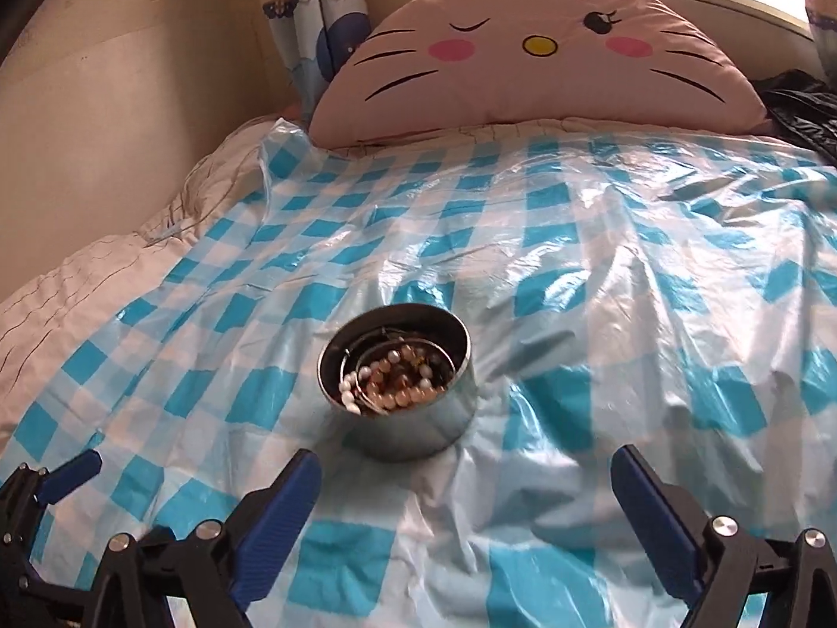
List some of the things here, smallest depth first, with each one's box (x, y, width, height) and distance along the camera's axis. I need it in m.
round metal bowl: [317, 303, 160, 159]; 0.203 m
beaded bracelet: [339, 329, 115, 86]; 0.232 m

